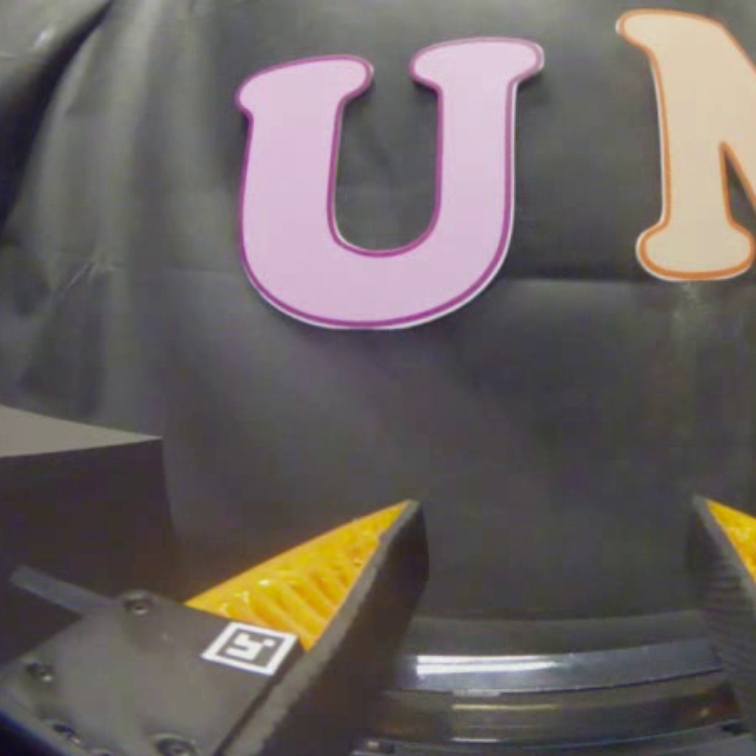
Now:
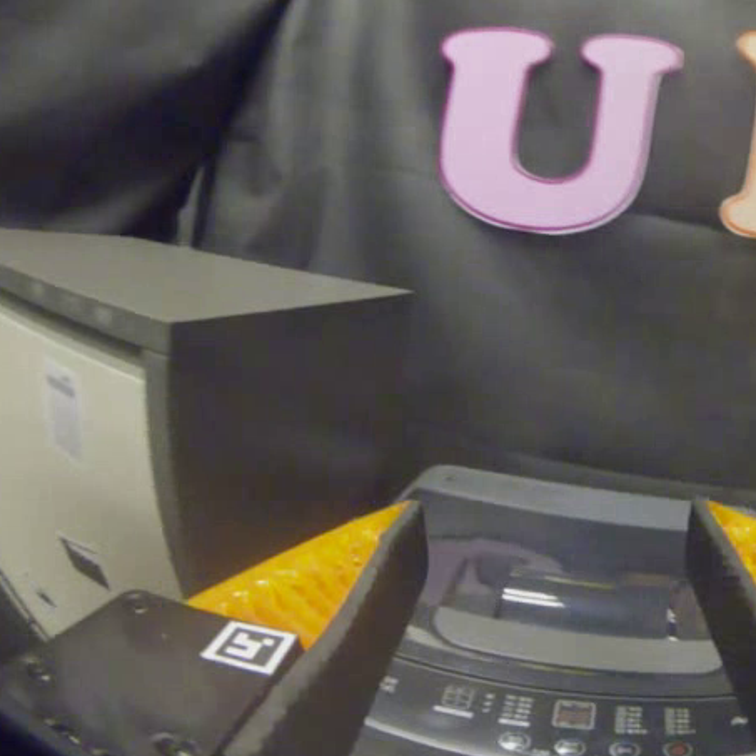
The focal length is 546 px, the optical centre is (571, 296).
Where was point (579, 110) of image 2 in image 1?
[416, 148]
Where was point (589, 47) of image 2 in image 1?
[421, 62]
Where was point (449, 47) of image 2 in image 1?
[245, 93]
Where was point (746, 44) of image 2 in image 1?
[629, 26]
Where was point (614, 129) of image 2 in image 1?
[466, 163]
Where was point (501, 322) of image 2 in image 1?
[354, 461]
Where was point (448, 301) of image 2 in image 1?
[275, 438]
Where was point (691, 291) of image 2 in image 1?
[619, 372]
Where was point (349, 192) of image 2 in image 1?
[135, 299]
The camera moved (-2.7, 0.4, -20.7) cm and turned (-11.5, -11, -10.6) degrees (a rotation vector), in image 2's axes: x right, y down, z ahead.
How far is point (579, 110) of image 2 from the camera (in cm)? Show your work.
Match in image 1: (416, 148)
Lens distortion: too large to triangulate
Depth by eye ≈ 62.7 cm
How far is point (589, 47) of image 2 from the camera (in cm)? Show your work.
Match in image 1: (421, 62)
Lens distortion: too large to triangulate
Depth by eye ≈ 61.9 cm
